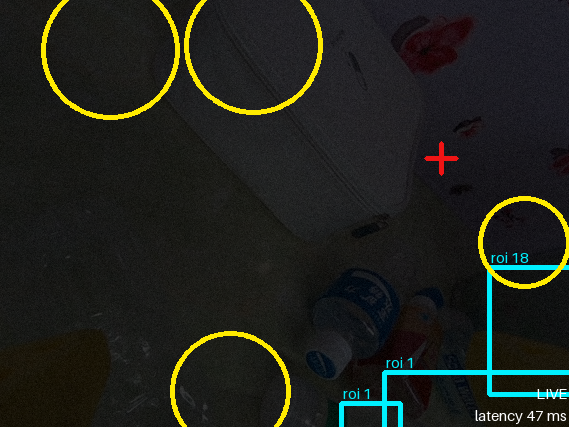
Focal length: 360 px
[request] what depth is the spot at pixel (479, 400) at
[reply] Looks like 9.2 cm.
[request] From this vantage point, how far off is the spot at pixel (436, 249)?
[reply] Estimated at 55.3 cm.
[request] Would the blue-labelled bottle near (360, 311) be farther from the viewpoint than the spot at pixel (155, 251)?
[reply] Yes
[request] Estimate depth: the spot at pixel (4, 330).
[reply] Its depth is about 17.0 cm.
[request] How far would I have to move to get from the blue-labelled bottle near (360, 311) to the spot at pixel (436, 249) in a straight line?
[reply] ~33.0 cm
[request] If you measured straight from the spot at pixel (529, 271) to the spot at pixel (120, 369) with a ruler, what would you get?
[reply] It's about 51.6 cm.
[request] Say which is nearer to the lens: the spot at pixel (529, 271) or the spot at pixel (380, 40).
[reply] The spot at pixel (380, 40), it seems.
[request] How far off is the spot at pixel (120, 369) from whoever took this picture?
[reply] That's 14.9 cm.
